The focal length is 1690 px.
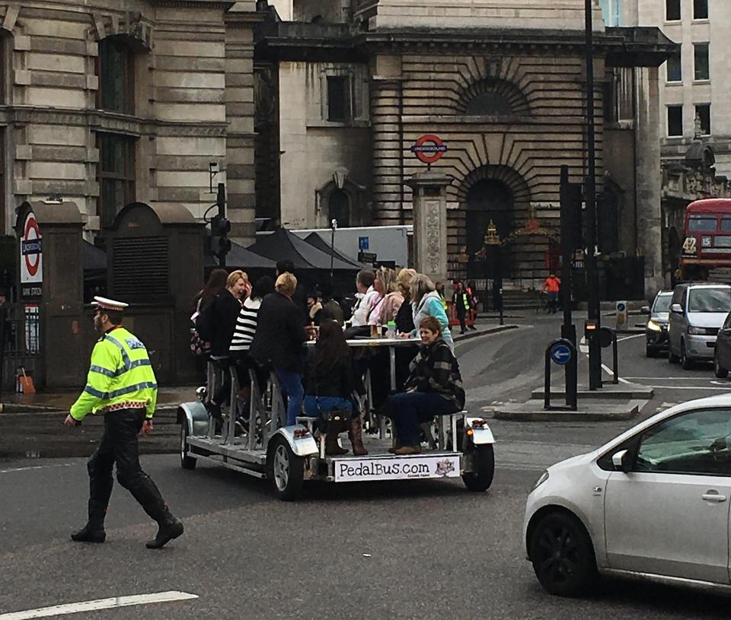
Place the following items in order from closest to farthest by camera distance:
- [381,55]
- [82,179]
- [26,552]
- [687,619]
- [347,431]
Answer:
[687,619] < [26,552] < [347,431] < [82,179] < [381,55]

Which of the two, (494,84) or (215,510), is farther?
(494,84)

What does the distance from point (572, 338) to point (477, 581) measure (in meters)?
14.5

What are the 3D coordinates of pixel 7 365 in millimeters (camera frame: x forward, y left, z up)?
(27953, 5904, -918)

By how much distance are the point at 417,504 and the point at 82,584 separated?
4154 mm

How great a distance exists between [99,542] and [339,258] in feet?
97.7

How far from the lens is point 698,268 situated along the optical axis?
219ft

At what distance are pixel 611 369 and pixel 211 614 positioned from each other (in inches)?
947

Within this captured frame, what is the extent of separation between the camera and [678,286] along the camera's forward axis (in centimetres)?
3625

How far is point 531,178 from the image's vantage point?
238 feet

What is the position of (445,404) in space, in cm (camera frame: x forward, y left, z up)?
(1463, -69, -82)

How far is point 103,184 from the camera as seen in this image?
133 feet

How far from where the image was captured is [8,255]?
35438 mm

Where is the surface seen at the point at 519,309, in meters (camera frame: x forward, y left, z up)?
(67.00, -6.10, 0.03)

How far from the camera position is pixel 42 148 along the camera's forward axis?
3788cm

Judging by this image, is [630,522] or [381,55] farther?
[381,55]

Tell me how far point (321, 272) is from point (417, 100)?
31678mm

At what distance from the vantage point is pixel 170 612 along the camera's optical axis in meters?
9.69

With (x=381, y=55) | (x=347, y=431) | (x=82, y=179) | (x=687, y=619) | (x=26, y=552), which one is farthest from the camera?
(x=381, y=55)

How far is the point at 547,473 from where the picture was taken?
10305 millimetres

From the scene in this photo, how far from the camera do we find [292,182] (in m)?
71.9

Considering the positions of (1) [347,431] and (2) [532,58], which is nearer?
(1) [347,431]

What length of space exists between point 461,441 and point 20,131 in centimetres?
2464
